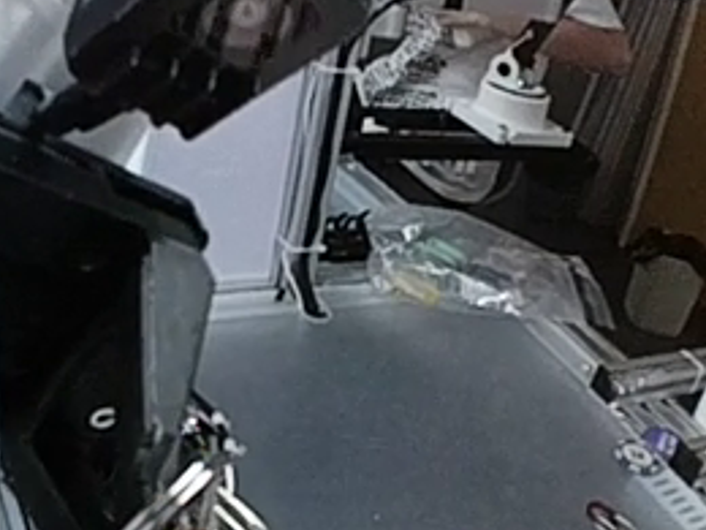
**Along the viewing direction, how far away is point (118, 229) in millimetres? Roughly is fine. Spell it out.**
One hundred eighty-five millimetres.

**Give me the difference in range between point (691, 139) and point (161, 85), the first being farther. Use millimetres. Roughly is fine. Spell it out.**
Two thousand seven hundred twenty millimetres.

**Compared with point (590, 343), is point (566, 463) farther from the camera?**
Nope.

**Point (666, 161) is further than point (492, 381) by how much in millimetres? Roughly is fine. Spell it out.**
Two thousand one hundred ninety millimetres.

